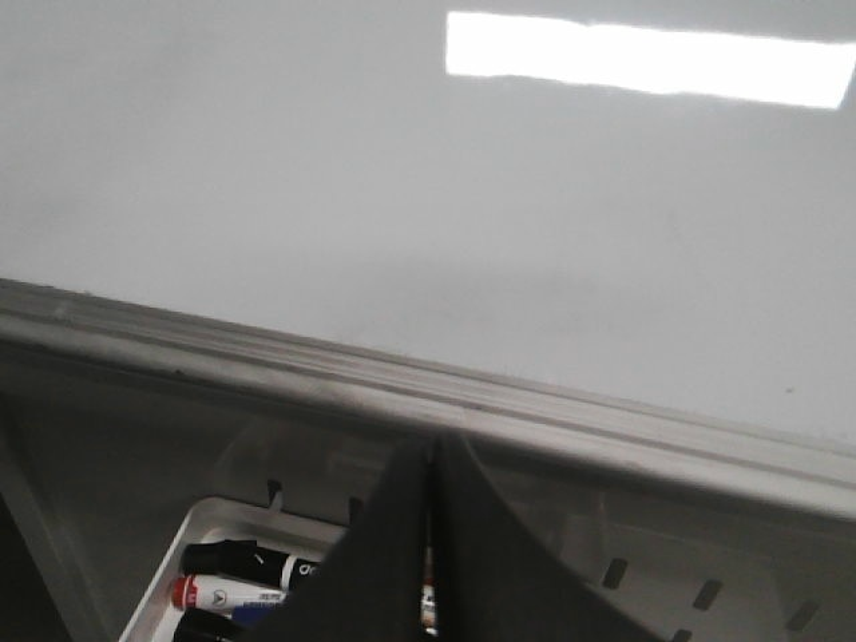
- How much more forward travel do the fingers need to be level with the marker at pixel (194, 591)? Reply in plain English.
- The gripper's remaining advance to be level with the marker at pixel (194, 591) is 13.4 centimetres.
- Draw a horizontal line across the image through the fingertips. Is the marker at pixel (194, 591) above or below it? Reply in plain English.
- The marker at pixel (194, 591) appears below the fingertips in the image.
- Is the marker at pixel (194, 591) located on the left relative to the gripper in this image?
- yes
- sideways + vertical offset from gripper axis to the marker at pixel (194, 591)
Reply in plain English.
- To line the gripper up with the marker at pixel (194, 591) in its own frame, it should move 10.5 centimetres left and 15.2 centimetres down.
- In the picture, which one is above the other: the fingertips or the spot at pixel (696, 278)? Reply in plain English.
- In the picture, the spot at pixel (696, 278) is above the fingertips.
